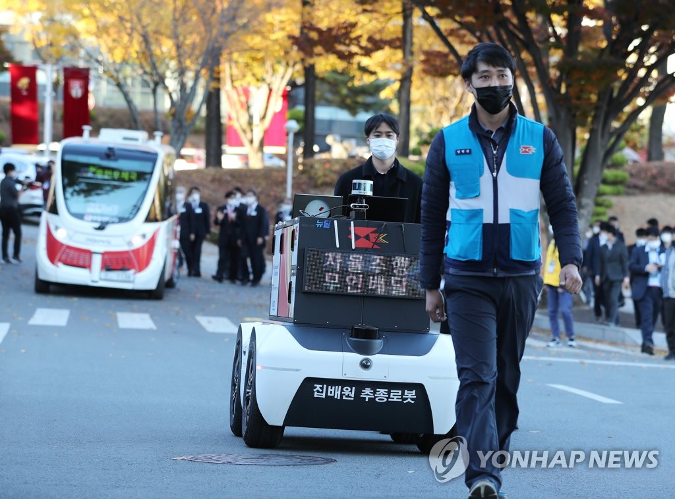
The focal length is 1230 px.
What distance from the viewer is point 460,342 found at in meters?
5.32

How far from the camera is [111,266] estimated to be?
21.6 metres

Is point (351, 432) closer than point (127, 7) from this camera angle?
Yes

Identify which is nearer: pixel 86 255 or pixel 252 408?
pixel 252 408

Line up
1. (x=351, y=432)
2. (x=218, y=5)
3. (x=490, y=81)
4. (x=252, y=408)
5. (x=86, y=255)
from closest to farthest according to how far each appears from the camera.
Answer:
(x=490, y=81)
(x=252, y=408)
(x=351, y=432)
(x=86, y=255)
(x=218, y=5)

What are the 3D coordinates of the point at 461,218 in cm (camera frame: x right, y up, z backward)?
(54, 13, -535)

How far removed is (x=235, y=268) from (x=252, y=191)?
1.83 metres

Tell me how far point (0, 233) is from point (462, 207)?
29224 mm

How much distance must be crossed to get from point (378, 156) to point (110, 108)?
6147 centimetres

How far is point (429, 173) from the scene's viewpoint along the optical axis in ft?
17.9

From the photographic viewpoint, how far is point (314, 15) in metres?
39.6

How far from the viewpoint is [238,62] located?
44500 mm

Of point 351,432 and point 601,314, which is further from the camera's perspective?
point 601,314

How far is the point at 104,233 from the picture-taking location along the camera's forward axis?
71.1 ft

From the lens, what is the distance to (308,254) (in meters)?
7.38

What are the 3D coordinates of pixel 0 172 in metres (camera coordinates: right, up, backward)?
(-10.09, 2.30, -37.00)

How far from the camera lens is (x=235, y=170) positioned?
41875 mm

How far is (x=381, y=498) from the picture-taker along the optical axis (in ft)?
18.9

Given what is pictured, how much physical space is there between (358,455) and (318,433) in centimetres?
133

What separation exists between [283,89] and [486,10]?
2631 cm

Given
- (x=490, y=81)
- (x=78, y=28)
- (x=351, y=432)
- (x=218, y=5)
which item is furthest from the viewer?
(x=78, y=28)

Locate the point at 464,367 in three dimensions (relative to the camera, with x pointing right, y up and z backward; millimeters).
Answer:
(544, -508, -5293)

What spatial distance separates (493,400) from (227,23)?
29.5 meters
